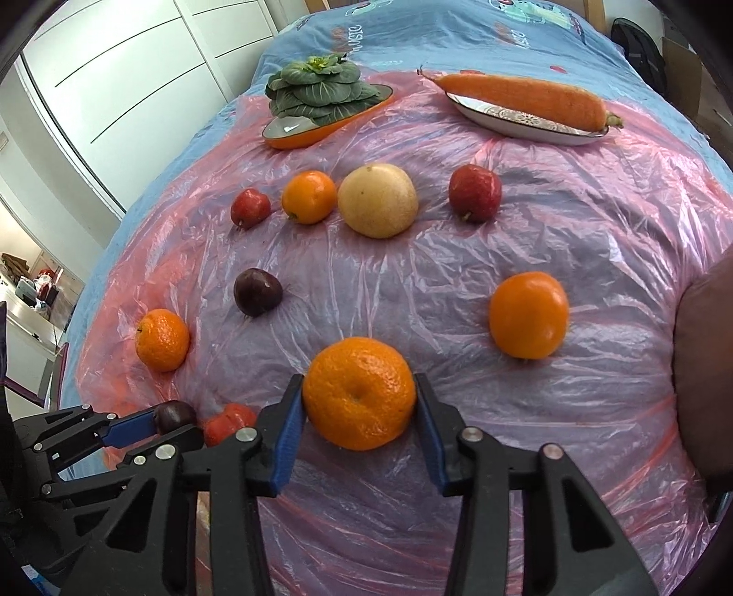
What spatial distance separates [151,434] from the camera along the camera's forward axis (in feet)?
0.42

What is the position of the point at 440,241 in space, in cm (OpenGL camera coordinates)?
(4.5, 3.6, -14.7)

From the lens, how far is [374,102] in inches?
10.30

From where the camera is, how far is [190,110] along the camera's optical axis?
77.2cm

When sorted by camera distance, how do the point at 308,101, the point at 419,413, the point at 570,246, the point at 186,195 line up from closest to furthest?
the point at 419,413 < the point at 570,246 < the point at 308,101 < the point at 186,195

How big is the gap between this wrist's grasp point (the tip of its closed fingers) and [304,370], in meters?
0.03

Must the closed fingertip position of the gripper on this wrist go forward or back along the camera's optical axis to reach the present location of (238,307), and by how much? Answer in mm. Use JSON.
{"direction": "forward", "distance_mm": 31}

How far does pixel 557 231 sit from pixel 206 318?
0.23m

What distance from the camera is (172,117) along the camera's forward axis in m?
0.71

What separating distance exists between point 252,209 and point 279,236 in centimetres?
3.7

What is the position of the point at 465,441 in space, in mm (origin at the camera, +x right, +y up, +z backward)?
(31, -39, -71)

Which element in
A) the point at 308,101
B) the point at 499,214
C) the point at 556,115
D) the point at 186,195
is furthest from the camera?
the point at 186,195

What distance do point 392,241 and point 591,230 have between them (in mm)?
124

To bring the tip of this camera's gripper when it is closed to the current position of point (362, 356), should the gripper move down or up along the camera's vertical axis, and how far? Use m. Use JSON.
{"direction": "up", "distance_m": 0.019}

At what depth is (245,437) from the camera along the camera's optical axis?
74mm

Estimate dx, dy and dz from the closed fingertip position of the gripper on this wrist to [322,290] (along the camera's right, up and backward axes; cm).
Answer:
(-2.1, 4.5, -2.6)

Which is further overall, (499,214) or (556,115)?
(556,115)

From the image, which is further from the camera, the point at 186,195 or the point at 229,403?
the point at 186,195

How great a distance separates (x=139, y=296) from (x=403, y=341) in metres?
0.23

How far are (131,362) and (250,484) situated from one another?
18.5cm

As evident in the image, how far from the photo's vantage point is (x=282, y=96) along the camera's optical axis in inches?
9.83

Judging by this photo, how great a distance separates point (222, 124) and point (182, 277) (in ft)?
1.66

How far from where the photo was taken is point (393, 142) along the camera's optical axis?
0.695 feet

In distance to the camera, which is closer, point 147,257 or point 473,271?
point 473,271

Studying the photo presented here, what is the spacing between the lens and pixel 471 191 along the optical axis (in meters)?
0.14

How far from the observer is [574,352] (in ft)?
0.33

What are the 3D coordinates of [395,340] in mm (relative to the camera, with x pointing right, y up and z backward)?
(17, -15, -128)
